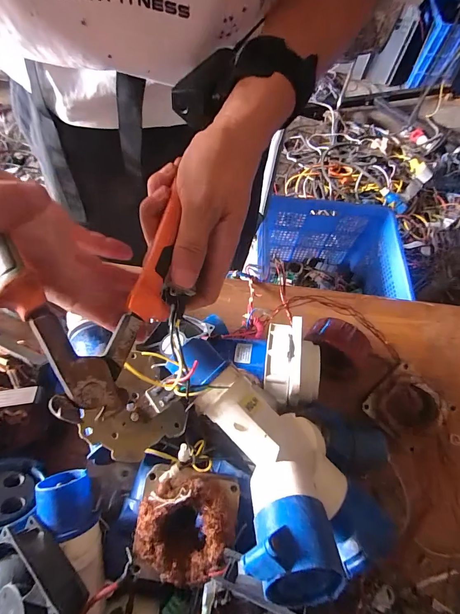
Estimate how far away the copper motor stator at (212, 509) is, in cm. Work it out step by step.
Opposite edges: (184, 466), (184, 586)
Physical size ≈ 9.7 cm
Size in pixels = 586 − 466 = 120 px
Focal length ≈ 330 px
Depth = focal length × physical size / size in pixels = 330 × 9.7 / 120 = 26.7 cm
